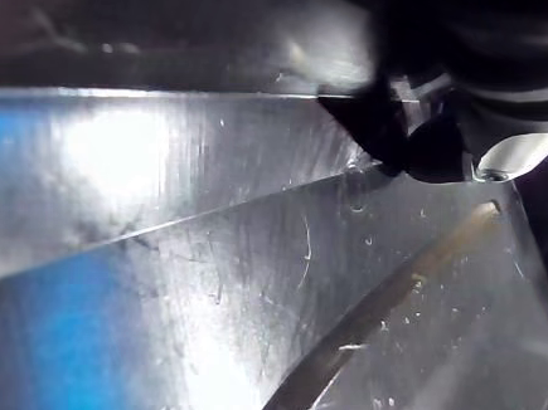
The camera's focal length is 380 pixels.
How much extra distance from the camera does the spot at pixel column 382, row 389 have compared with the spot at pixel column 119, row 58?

1.1 inches

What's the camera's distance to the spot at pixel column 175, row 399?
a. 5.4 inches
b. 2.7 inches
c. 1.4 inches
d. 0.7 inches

b

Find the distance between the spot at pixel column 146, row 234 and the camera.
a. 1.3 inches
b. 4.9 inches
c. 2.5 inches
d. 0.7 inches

c

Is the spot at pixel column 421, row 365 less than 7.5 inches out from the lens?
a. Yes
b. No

a

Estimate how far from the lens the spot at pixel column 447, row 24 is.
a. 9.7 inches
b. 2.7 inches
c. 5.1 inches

b

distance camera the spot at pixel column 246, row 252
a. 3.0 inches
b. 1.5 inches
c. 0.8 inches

a

